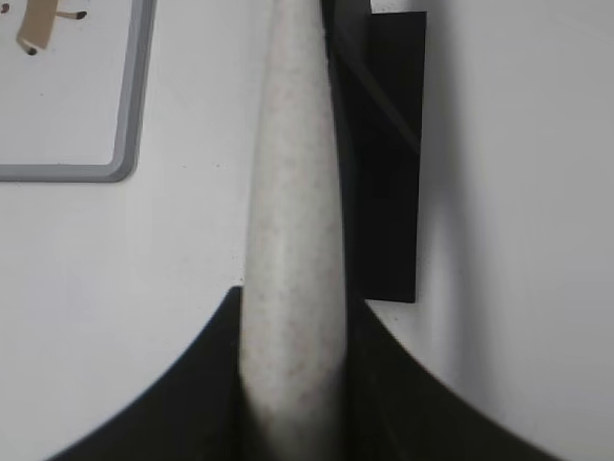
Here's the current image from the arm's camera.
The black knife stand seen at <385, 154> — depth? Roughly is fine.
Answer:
About 0.27m.
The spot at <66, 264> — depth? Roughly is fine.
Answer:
About 0.30m.
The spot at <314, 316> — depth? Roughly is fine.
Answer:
About 0.09m.
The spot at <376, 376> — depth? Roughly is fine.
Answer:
About 0.08m.
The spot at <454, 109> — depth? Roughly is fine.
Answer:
About 0.27m.
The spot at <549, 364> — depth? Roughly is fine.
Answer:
About 0.24m.
